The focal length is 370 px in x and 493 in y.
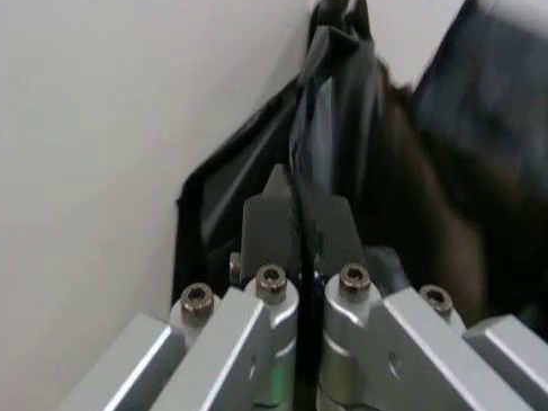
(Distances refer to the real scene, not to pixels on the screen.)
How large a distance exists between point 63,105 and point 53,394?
0.684ft

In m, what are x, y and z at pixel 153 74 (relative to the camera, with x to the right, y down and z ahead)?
(-0.109, -0.089, 0.322)

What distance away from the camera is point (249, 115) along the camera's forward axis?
373 mm

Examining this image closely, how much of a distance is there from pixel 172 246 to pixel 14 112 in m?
0.163

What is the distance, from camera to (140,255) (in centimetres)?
35.2

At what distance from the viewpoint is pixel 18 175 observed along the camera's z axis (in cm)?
29.1

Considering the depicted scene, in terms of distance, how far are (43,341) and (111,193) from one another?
0.399 feet

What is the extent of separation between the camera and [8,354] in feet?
1.041

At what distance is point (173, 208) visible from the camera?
14.10 inches

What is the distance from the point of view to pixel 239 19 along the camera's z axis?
13.64 inches

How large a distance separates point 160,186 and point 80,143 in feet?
0.249

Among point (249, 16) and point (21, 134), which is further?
point (249, 16)

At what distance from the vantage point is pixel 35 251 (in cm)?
31.0

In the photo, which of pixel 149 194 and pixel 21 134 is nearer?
pixel 21 134

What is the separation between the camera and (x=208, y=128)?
0.356 meters

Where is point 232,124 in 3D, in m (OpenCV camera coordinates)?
(-0.042, -0.062, 0.367)

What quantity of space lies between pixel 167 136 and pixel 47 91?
0.336 feet

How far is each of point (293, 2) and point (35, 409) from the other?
391 millimetres

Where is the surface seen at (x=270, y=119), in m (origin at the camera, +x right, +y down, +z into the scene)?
(-0.003, -0.064, 0.359)

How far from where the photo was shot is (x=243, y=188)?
12.85 inches
